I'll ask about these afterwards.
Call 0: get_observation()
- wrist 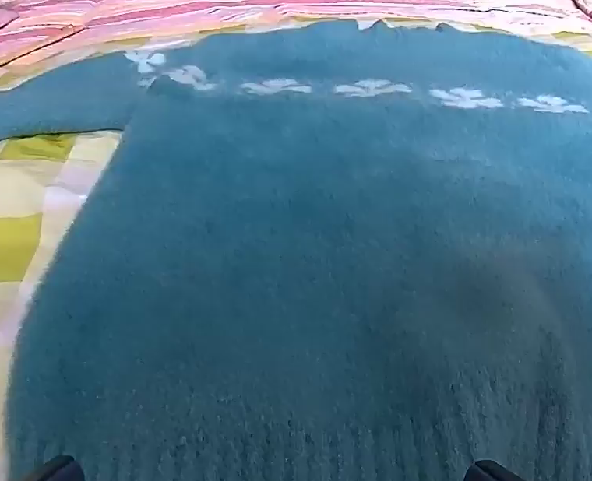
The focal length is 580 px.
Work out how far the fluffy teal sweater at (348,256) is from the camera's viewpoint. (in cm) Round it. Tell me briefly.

Depth: 27 cm.

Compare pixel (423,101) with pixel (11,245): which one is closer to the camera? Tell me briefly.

It looks like pixel (11,245) is nearer.

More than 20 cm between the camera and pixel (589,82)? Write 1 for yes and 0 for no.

1

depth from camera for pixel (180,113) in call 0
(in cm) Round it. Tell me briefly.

Looks like 38 cm.

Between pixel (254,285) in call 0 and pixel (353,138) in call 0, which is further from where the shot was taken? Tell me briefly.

Looks like pixel (353,138) in call 0.

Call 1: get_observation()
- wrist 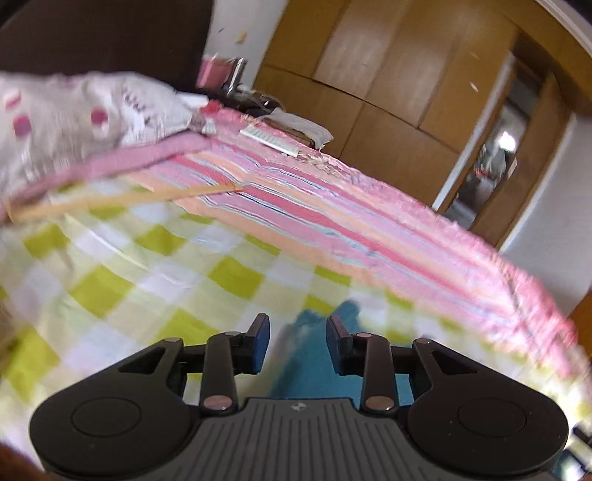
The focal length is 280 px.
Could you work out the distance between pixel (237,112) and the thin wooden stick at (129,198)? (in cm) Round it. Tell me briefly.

roughly 85 cm

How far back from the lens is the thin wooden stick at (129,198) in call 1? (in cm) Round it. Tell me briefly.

The thin wooden stick at (129,198) in call 1 sits about 37 cm away.

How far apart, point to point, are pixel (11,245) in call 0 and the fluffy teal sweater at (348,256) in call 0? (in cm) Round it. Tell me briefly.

Around 19 cm.

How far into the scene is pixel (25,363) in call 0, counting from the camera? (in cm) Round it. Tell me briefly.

Looks like 21 cm.

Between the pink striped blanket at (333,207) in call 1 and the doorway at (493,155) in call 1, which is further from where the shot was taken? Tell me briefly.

Looks like the doorway.

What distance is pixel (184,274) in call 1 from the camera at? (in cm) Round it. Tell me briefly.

Estimated at 28 cm.

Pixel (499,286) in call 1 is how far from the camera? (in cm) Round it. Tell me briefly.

Its depth is about 66 cm.

